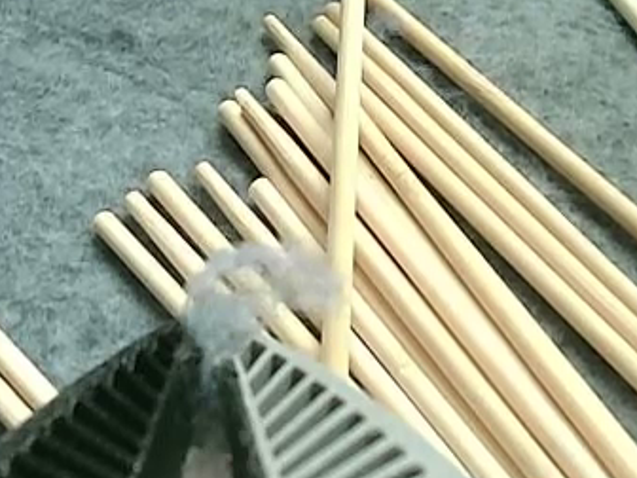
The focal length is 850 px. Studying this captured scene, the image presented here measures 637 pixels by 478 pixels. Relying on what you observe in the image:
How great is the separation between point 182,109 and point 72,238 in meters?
0.04

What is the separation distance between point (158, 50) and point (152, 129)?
0.03 metres

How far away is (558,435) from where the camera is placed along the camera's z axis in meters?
0.17

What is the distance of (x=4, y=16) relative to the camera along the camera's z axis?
0.712 feet

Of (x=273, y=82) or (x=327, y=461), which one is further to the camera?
(x=273, y=82)

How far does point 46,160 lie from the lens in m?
0.20

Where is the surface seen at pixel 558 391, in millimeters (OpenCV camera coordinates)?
(48, 30, 177)

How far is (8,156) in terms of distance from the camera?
19.8cm

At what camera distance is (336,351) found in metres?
0.17

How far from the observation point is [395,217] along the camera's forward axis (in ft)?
0.63

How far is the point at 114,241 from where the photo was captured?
187mm

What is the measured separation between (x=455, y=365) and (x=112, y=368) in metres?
0.08

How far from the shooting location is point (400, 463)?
0.10 m

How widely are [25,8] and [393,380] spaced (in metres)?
0.14

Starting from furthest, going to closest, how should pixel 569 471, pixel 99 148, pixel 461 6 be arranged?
pixel 461 6, pixel 99 148, pixel 569 471

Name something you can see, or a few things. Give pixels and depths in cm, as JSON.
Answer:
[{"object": "loose chopsticks", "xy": [503, 310], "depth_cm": 18.3}, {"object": "single chopstick", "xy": [347, 118], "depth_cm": 18.8}]

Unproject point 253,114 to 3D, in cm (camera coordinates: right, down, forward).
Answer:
(-1.5, -2.9, 19.9)

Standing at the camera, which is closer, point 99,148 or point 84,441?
point 84,441
